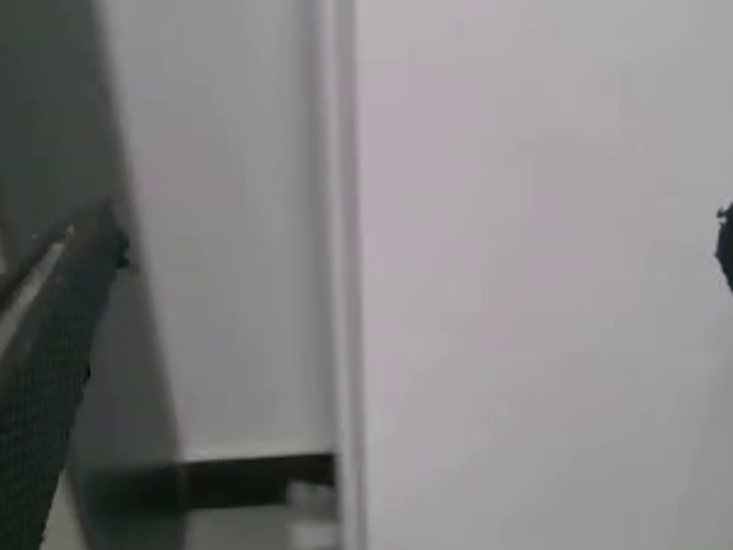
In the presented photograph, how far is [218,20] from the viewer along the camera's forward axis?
633 millimetres

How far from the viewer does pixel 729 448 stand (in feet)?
1.86

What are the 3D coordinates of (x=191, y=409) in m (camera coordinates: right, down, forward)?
(-0.182, 0.140, 0.830)

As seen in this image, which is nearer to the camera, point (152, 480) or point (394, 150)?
point (394, 150)

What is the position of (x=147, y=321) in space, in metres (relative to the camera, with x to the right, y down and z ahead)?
(-0.203, 0.043, 0.740)

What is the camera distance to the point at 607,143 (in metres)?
0.43

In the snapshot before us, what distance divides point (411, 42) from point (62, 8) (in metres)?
0.27

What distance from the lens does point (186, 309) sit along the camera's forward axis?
0.77m

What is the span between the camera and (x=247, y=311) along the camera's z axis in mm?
775

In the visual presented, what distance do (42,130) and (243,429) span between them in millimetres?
450

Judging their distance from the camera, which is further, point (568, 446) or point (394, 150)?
point (568, 446)

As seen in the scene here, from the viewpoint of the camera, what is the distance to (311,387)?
82.7 cm

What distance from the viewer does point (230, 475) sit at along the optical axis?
874mm

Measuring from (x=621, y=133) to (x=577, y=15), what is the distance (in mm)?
71

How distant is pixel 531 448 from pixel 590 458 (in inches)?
1.80

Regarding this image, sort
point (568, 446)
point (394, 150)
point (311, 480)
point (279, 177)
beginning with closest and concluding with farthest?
point (394, 150) → point (568, 446) → point (279, 177) → point (311, 480)

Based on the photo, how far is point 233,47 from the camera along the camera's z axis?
2.116 feet

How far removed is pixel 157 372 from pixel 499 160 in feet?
1.51

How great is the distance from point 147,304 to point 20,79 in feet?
1.07

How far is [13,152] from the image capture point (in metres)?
0.44

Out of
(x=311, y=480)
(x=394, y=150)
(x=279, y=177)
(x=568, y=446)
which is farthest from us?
(x=311, y=480)

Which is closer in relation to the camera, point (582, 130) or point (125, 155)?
point (582, 130)

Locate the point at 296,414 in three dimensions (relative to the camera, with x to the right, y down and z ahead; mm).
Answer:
(-74, 147, 845)
